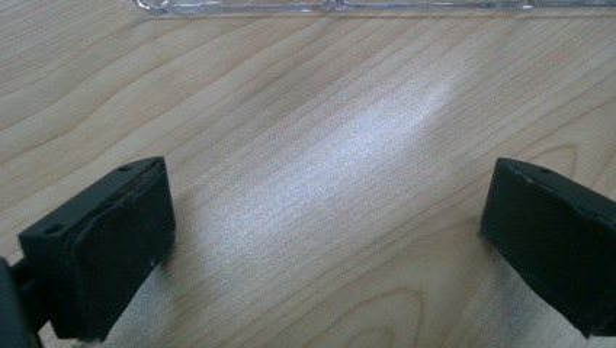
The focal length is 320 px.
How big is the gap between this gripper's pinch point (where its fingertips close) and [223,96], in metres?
0.051

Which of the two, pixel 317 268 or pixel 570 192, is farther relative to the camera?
pixel 317 268

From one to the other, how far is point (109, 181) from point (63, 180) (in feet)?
0.156

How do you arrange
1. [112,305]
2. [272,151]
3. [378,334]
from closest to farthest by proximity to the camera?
[112,305] < [378,334] < [272,151]

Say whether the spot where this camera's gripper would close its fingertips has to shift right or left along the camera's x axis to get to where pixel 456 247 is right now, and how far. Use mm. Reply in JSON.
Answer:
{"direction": "right", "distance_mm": 35}

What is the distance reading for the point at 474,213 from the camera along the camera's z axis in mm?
99

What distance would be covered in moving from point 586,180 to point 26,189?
0.182 metres

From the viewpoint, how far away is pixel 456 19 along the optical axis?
0.432 ft

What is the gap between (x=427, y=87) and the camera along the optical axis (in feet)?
0.386

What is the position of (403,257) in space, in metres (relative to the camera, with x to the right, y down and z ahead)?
(0.028, 0.025, 0.093)

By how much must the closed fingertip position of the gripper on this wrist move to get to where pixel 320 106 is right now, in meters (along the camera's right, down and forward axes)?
(-0.005, -0.026, 0.002)

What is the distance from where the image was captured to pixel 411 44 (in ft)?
0.413

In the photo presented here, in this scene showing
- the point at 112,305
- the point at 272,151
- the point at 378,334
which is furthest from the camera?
the point at 272,151

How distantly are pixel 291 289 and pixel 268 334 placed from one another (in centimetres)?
1.3

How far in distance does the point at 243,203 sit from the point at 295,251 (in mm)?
22

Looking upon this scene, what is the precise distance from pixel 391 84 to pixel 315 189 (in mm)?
51

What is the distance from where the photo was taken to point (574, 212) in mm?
62

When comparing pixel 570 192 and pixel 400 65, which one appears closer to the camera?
pixel 570 192

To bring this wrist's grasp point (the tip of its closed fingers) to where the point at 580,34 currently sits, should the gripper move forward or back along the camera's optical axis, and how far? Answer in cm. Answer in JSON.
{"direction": "forward", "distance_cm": 1.8}

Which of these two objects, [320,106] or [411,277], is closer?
[411,277]

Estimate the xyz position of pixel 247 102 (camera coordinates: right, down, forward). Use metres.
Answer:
(-0.022, -0.026, 0.114)

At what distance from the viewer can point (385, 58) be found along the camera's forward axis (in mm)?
123

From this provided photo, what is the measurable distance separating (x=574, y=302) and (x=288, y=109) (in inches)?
3.64

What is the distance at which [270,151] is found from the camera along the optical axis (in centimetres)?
10.6

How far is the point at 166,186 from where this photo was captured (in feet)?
0.266

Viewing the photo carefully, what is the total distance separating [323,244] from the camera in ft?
0.310

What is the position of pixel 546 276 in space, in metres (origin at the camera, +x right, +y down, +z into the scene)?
(0.052, 0.022, 0.068)
